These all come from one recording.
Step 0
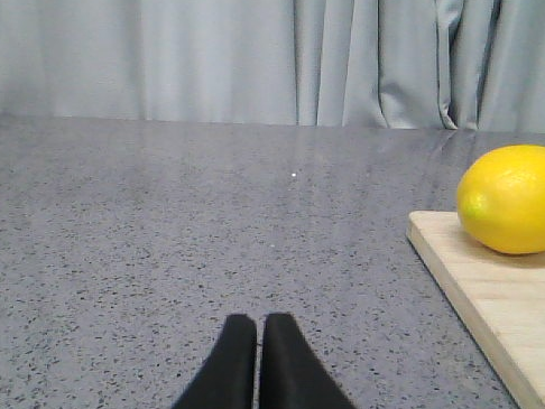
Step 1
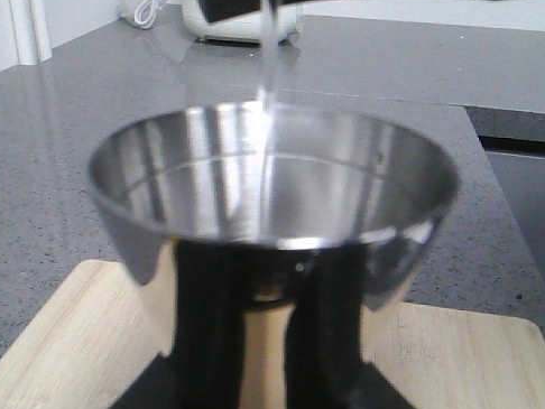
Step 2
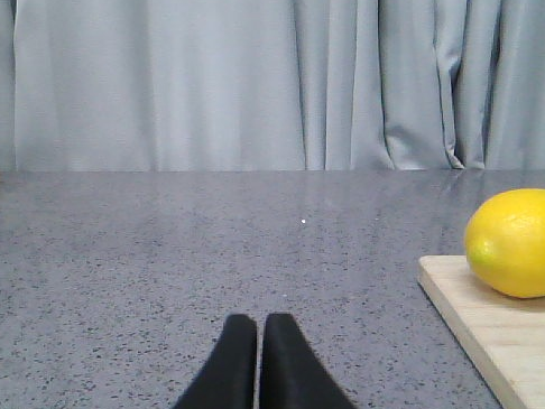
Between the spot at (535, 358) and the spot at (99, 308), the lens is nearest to the spot at (535, 358).
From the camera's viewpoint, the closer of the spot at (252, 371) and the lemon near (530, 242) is the spot at (252, 371).
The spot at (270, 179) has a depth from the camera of 0.68 metres.
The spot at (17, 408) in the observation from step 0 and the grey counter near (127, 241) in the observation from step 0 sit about 0.16 metres from each other.
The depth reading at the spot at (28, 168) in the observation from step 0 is 0.51 metres.
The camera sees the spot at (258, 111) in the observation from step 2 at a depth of 0.71 metres.
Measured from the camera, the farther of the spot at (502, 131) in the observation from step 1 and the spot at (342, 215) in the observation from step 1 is the spot at (502, 131) in the observation from step 1.
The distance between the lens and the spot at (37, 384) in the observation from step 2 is 0.29 metres.
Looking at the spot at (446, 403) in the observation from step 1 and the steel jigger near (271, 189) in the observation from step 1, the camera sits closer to the steel jigger near (271, 189) in the observation from step 1.
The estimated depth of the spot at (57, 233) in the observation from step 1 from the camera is 0.41 metres.
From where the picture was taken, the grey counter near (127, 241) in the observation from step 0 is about 0.38 metres away.
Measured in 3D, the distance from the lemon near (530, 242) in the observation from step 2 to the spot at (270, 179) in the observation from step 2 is 0.40 metres.
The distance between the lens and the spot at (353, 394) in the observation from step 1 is 0.08 metres.
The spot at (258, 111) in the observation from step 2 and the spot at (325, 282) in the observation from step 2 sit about 0.35 metres from each other.
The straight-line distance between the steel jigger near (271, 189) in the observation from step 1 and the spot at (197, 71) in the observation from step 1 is 0.75 metres.
